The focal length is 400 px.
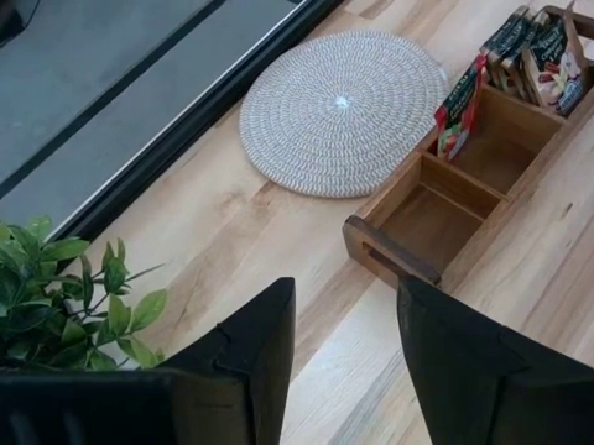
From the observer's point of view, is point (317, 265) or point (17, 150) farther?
point (17, 150)

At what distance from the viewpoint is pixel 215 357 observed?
0.06 metres

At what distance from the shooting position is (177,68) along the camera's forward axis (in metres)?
1.76

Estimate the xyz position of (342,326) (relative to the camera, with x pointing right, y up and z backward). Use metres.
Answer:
(0.033, -0.076, -0.290)

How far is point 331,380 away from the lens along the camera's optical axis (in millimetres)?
275

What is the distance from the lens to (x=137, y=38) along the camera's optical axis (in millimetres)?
1881

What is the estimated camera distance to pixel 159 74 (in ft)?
5.78

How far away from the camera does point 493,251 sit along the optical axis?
11.42 inches

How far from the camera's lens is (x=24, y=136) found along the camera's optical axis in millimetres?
1741

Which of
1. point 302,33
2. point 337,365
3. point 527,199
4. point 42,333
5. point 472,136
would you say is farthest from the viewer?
point 302,33

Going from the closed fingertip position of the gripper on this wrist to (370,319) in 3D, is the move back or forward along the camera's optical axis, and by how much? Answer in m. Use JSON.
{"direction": "forward", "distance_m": 0.179}

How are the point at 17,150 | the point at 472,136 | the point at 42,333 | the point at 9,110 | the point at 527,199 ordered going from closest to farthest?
the point at 42,333 → the point at 527,199 → the point at 472,136 → the point at 17,150 → the point at 9,110

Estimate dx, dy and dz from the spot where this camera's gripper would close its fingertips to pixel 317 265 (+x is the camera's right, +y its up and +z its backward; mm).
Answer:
(2, -14, -207)

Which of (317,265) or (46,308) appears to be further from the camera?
(317,265)

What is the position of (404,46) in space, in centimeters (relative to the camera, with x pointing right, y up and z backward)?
(10.5, 17.3, -39.0)

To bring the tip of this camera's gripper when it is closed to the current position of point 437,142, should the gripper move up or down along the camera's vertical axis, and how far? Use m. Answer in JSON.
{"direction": "up", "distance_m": 0.078}

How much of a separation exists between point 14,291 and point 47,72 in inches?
82.46

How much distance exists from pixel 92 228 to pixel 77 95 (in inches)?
67.46

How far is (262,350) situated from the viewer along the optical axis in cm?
6.9

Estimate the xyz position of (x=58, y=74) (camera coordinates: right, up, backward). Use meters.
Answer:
(-1.094, 0.680, -1.876)

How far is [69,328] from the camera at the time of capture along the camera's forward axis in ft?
0.77

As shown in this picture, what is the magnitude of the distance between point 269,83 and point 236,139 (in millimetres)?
68

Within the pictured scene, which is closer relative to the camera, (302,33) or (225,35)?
(302,33)

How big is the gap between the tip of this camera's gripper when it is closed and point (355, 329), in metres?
0.19

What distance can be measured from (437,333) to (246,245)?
0.27 meters

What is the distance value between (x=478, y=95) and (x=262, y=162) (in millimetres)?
185

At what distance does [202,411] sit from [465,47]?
16.88 inches
